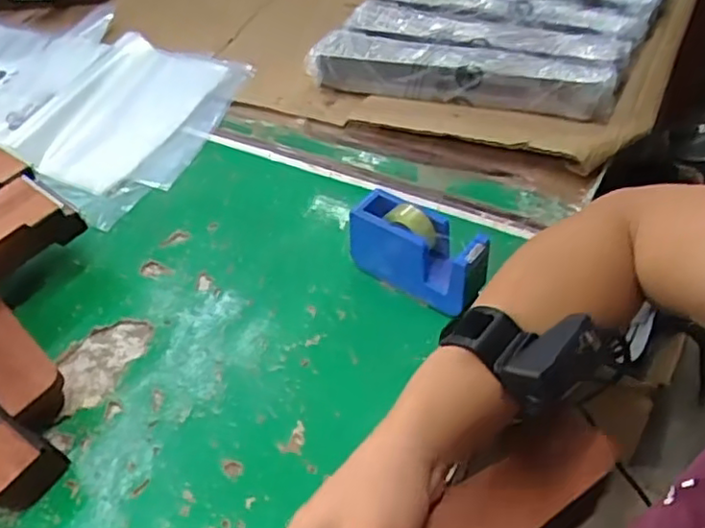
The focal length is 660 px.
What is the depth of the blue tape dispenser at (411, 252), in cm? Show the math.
Endpoints: (349, 214), (486, 280)
Real span: about 14.5 cm
Span in pixels = sqrt((486 - 349)^2 + (280 - 214)^2) = 152 px
Depth = focal length * real span / span in pixels = 660 * 14.5 / 152 = 63.0 cm
